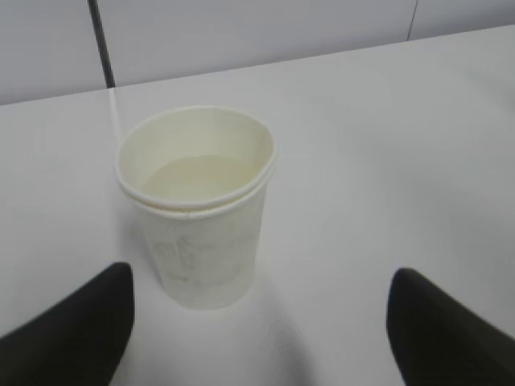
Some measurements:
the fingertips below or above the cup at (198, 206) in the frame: Below.
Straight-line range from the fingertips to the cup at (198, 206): 1.5 inches.
